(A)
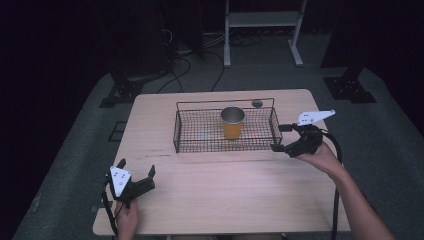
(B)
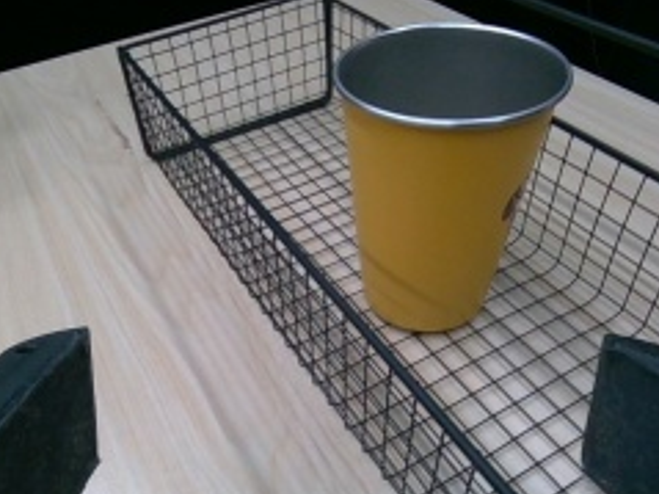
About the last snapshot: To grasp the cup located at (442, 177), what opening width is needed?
2.6 inches
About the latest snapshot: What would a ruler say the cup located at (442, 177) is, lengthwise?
4.8 inches
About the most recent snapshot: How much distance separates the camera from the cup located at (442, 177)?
8.3 inches
